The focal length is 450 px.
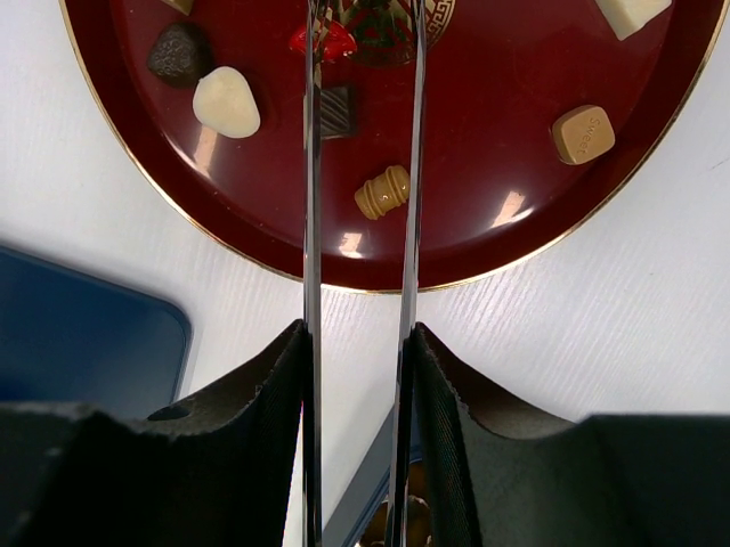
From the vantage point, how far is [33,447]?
32mm

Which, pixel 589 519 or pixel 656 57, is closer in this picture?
pixel 589 519

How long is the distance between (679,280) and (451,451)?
9.85 inches

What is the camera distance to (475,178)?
243mm

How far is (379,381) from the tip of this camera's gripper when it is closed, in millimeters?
153

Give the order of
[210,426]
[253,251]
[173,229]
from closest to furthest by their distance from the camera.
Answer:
[210,426] < [253,251] < [173,229]

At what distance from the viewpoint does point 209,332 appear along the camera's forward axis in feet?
0.94

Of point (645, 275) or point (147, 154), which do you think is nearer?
point (147, 154)

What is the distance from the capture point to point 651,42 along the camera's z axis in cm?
21.7

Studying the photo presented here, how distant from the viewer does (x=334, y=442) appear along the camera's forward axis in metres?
0.31

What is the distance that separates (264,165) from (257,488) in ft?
0.66

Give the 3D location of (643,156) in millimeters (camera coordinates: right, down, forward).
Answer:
(133, -56, 212)

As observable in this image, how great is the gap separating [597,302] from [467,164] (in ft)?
0.38

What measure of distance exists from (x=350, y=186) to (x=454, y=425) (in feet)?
0.62

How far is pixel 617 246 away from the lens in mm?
254

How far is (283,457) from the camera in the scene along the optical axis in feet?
0.32

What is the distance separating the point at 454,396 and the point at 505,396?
0.01 m

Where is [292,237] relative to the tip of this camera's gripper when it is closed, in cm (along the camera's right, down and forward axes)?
(-4.0, -3.8, 11.0)

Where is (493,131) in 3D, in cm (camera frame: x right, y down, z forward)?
(6.7, -7.5, 23.5)

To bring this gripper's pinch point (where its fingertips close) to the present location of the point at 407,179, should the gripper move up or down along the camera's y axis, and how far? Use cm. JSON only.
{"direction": "up", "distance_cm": 6.7}

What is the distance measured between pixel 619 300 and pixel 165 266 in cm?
27.5

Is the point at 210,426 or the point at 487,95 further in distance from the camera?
the point at 487,95

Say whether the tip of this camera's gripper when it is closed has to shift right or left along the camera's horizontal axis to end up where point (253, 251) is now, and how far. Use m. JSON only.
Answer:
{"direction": "left", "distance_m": 0.059}

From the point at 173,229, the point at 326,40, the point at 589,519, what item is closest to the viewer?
the point at 589,519

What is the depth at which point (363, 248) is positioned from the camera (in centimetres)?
25.8

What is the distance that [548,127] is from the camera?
23.3cm

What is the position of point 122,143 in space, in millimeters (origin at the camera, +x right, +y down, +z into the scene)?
(-123, -66, 223)
